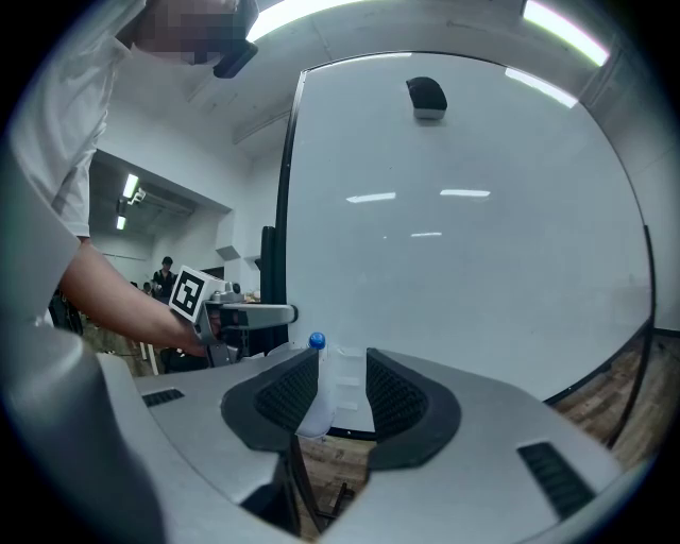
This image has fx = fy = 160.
- Tell me the distance between the spot at (x=197, y=238) and the spot at (x=472, y=288). In inches, please.
= 155.0
- Need to know the nearer one: the spot at (x=454, y=266) or the spot at (x=242, y=164).
= spot at (x=454, y=266)
- Compared with the spot at (x=197, y=238), is the spot at (x=472, y=288) closer to the camera? Answer yes or no.
= Yes
- Quick one: depth of the spot at (x=287, y=165)? In inches, please.
= 9.6
- Looking at this photo, what's the depth of the spot at (x=320, y=248)? In inches, please.
= 8.6
- Q: distance between the spot at (x=454, y=266) and the spot at (x=223, y=207)? In inches, please.
= 101.7
